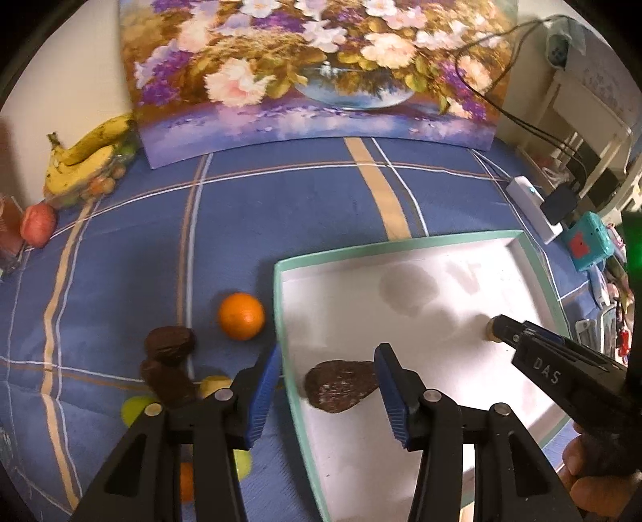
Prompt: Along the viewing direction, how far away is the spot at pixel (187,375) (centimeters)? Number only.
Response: 16.8

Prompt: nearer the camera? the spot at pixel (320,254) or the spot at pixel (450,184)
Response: spot at pixel (320,254)

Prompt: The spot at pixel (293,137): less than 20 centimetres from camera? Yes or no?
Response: No.

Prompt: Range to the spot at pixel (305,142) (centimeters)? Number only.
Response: 30.1

